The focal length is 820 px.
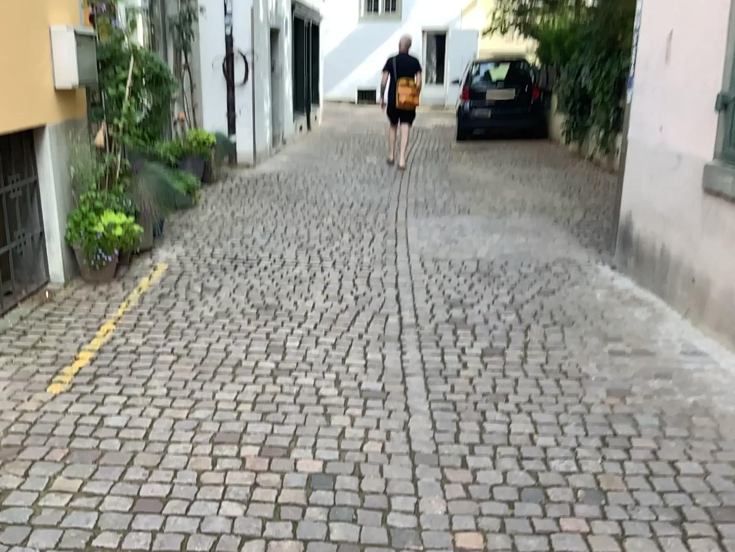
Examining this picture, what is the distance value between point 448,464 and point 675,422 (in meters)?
1.01

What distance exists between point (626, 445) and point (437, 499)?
84 cm

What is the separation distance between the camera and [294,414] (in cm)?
335

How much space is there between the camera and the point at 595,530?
2589 mm

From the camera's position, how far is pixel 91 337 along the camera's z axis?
4134mm

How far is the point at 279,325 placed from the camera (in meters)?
4.44

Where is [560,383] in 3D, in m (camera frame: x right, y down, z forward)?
(0.87, 0.49, 3.74)

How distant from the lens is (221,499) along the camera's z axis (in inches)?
106

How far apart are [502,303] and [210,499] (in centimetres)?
269

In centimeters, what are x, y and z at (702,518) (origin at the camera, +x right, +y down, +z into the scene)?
(106, 77, 266)

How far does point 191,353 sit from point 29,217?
150 cm

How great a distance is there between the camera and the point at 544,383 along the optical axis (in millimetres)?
3737

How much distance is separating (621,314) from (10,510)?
342cm

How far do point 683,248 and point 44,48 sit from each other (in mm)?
3867

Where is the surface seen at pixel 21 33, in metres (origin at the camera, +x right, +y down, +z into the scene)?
(-1.88, -1.32, 4.36)

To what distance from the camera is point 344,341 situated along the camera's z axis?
425 centimetres

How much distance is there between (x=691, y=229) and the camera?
4631 millimetres

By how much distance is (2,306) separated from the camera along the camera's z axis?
4.36 meters
